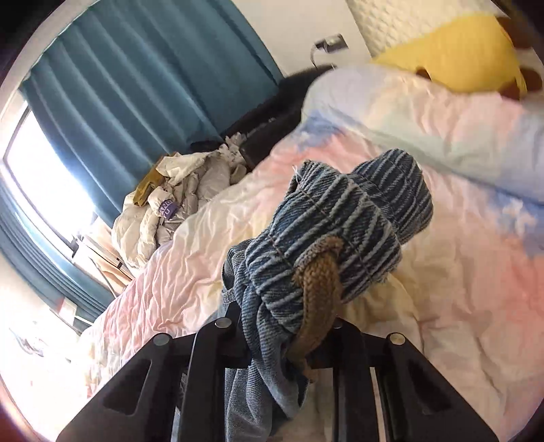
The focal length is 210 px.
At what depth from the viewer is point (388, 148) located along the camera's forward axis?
364 millimetres

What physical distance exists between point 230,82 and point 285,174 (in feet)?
4.047

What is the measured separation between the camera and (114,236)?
98.0cm

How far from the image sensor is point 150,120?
1.072 m

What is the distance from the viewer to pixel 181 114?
116.3cm

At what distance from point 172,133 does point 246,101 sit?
0.584 meters

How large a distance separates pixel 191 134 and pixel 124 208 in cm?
69.2

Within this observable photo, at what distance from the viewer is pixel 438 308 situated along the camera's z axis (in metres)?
0.162

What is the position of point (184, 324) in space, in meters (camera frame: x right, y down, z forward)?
(-0.186, 0.192, 0.357)

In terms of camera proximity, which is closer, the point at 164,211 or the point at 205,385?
the point at 205,385

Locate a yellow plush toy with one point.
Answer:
(452,51)

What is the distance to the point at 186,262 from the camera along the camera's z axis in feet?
1.470

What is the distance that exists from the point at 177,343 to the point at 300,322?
0.166 ft

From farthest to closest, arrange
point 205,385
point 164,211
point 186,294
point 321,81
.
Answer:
point 164,211, point 321,81, point 186,294, point 205,385

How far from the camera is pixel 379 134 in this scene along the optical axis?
0.362 m

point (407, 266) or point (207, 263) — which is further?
point (207, 263)

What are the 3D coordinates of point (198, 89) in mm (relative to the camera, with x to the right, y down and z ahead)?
(-532, -951, 1118)

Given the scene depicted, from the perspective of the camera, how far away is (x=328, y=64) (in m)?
0.884
